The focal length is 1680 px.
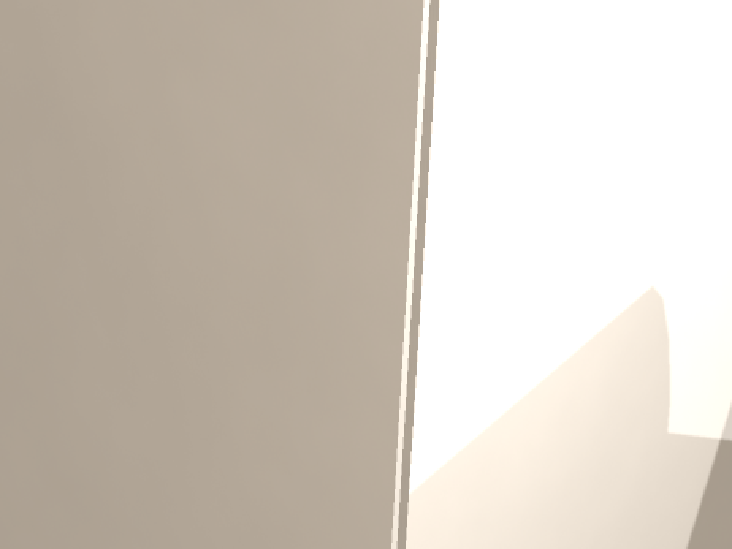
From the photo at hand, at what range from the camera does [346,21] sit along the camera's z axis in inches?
18.82

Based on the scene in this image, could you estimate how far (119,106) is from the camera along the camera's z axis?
1.837 ft

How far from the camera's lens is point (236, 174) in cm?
52.7

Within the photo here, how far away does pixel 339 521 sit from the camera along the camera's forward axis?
53.2cm

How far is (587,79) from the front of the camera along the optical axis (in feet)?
1.700

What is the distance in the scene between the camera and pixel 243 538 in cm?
56.9

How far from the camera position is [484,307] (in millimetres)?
512

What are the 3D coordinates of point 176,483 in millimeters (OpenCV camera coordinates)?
(-66, 73, 588)

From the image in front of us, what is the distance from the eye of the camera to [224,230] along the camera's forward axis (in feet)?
1.764

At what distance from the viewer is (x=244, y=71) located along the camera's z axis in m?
0.513
